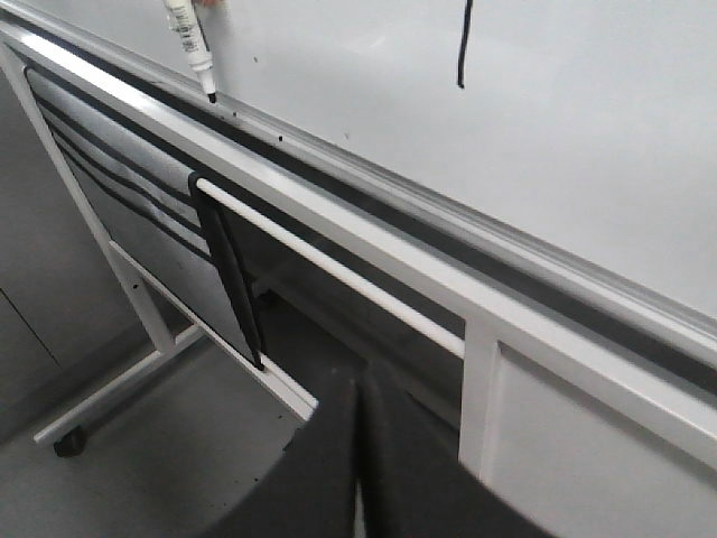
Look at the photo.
Q1. Could you estimate how far the spot at (625,189) is from the camera?
A1. roughly 19.3 cm

Q2. Is the spot at (161,306) farther from the camera than the marker pen at (192,38), or is it the other way around?
A2. the spot at (161,306)

Q3. Assess if the spot at (524,111) is at a larger distance from the camera than the spot at (378,492). Reply YES or NO.
A3. YES

Q4. What's the camera depth reading for the spot at (146,309)?
A4. roughly 111.8 cm

Q5. the spot at (441,139) or the spot at (271,423) nearer to camera
A5. the spot at (441,139)

Q6. How far does the spot at (441,139) sit from the marker pen at (192,38)?
A6. roughly 16.5 cm

